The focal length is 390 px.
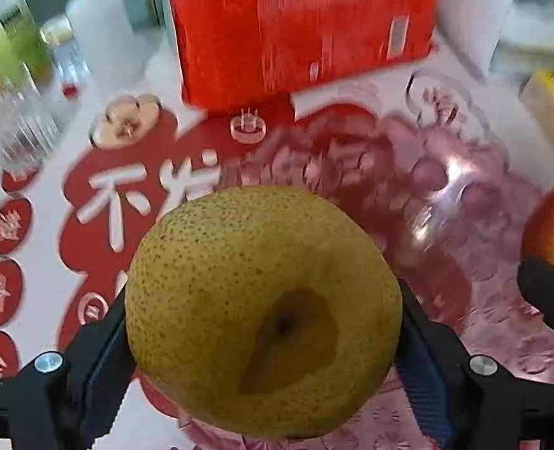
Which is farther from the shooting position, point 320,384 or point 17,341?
point 17,341

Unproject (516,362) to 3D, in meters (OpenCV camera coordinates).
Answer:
(0.161, 0.097, 0.217)

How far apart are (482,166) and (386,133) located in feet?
0.258

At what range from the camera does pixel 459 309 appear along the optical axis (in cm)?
26.9

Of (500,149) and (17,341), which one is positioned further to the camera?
(500,149)

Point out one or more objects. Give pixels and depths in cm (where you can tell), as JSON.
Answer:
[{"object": "clear glass bowl", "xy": [473, 199]}, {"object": "red pack", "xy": [301, 27], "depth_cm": 30.5}, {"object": "yellow pear", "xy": [264, 310], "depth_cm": 7.7}]

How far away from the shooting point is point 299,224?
0.083 meters

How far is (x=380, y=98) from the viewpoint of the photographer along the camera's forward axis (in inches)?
14.81

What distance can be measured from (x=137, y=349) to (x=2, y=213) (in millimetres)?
330

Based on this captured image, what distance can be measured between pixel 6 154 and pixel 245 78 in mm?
252

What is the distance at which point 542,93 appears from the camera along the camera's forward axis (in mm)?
339

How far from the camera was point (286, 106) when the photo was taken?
0.370m

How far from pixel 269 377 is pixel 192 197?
0.848ft

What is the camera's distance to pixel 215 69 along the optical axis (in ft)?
1.027

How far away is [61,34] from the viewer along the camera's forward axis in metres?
0.347

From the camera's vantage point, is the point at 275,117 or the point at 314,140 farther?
the point at 275,117

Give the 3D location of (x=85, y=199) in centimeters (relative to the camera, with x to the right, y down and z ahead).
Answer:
(-17.1, -2.0, 32.1)

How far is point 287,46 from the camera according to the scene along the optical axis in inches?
12.40
